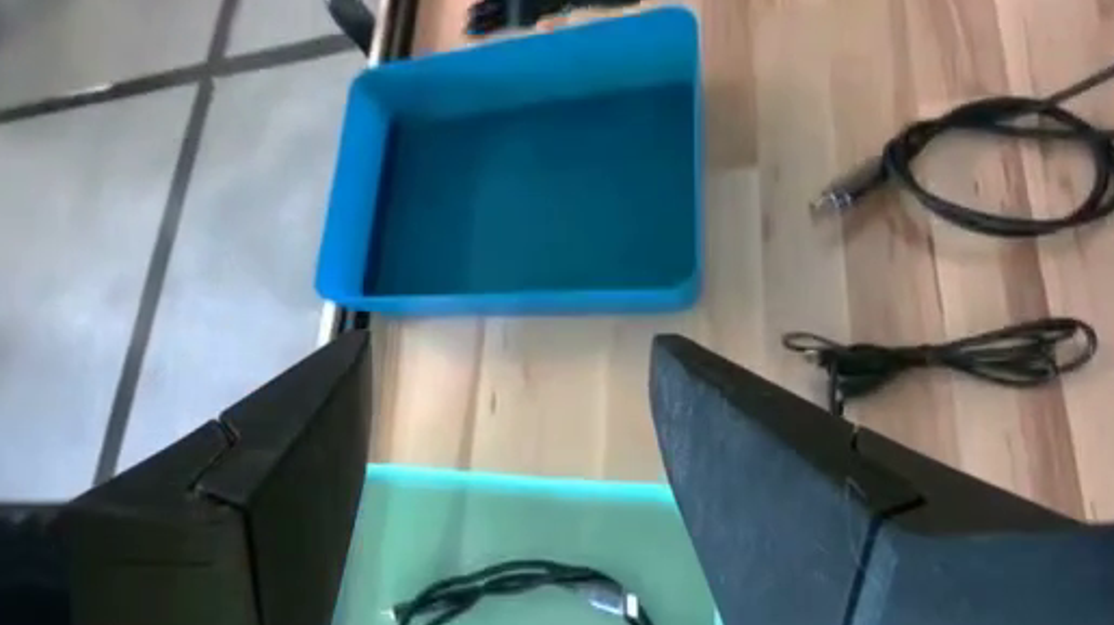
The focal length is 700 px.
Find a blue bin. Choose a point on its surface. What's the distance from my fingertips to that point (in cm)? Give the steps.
Where the fingertips would meet: at (519, 380), depth ~ 11.0 cm
Blue bin: at (515, 195), depth ~ 51.4 cm
Forward = object depth - fingertip depth = 51.4 - 11.0 = 40.4 cm
Right of the fingertips ~ 3.5 cm
Down from the fingertips ~ -6.5 cm
Distance = sqrt(forward**2 + right**2 + down**2) = sqrt(40.4**2 + 3.5**2 + (-6.5)**2) = 41.1 cm
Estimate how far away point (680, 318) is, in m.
0.43
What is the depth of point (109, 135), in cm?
247.8
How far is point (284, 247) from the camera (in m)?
1.86
